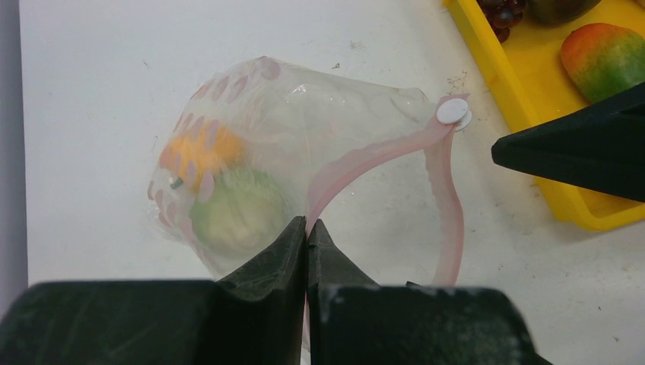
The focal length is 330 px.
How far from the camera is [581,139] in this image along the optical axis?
13.2 centimetres

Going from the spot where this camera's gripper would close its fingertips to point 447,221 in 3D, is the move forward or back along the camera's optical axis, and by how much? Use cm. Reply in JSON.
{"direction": "forward", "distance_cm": 21.7}

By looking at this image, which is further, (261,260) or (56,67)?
(56,67)

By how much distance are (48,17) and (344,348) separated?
2.296ft

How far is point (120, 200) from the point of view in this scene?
423 millimetres

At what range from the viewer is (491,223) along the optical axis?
360mm

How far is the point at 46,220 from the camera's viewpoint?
431 millimetres

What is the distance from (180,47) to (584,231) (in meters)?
0.551

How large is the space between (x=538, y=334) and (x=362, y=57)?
1.219 feet

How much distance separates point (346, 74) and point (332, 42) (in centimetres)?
5.1

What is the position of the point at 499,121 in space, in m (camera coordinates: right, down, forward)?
(0.210, -0.077, 0.384)

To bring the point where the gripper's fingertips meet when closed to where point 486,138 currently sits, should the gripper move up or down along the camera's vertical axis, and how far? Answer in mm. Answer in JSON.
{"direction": "up", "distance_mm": 73}

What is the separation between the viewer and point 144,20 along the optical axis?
0.483 meters

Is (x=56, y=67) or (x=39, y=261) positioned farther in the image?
(x=56, y=67)

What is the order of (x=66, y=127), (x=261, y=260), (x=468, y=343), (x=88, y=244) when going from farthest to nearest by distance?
1. (x=66, y=127)
2. (x=88, y=244)
3. (x=261, y=260)
4. (x=468, y=343)

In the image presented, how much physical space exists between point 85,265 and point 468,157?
0.487m

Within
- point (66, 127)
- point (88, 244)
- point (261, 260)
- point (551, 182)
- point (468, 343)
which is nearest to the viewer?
point (468, 343)

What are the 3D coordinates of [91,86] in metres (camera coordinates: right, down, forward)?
(-0.330, -0.145, 0.469)

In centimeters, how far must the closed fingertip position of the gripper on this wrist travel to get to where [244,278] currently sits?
7.1

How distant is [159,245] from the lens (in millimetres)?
403

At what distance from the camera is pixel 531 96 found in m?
0.383

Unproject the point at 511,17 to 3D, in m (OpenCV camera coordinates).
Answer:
(0.207, -0.183, 0.353)

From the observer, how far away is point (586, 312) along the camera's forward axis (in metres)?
0.329

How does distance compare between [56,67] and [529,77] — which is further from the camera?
[56,67]

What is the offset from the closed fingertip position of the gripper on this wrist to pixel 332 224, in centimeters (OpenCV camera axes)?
(1.9, 2.7, 23.2)

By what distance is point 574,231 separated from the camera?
0.348 meters

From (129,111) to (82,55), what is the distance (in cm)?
13.3
